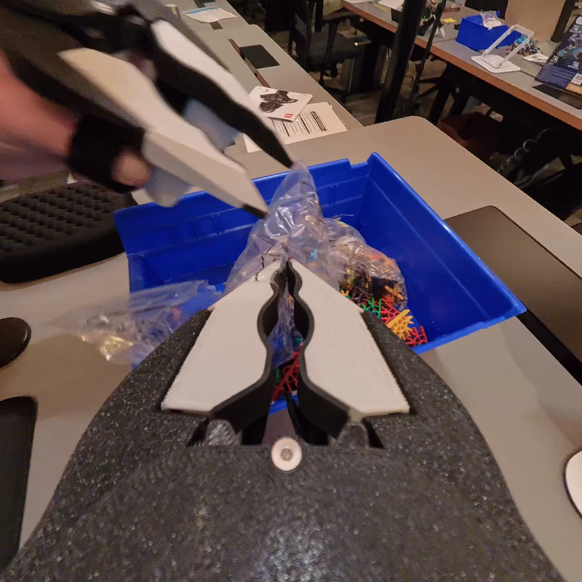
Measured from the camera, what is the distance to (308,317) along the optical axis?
0.10 metres

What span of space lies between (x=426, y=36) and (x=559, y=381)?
2.26 metres

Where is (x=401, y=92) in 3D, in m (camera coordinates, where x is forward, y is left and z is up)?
(2.738, -1.163, 2.104)

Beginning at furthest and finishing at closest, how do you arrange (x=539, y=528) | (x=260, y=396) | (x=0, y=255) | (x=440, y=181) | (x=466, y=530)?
(x=440, y=181) > (x=0, y=255) > (x=539, y=528) > (x=260, y=396) > (x=466, y=530)

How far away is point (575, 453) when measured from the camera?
0.23 m

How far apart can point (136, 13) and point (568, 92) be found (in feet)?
6.29

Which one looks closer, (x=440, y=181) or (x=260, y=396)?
(x=260, y=396)

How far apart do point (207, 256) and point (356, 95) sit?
3.26 metres

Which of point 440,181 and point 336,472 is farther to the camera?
point 440,181

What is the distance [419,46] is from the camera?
1.72 m

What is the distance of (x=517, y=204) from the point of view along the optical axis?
0.39 metres

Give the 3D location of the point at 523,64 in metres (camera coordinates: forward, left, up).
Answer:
(1.395, -1.245, 1.214)

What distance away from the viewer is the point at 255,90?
2.735ft

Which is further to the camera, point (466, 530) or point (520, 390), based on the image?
point (520, 390)

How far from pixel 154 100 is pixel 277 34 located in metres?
5.25

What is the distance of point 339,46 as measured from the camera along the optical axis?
6.757 ft

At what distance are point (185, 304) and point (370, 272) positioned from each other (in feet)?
0.65

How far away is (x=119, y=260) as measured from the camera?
339 millimetres

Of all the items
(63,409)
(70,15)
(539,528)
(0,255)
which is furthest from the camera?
(0,255)

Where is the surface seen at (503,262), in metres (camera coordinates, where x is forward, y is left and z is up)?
(0.336, -0.273, 0.036)

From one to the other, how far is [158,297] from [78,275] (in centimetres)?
14.3

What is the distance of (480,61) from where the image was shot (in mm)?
1417

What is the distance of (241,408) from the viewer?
0.07 metres
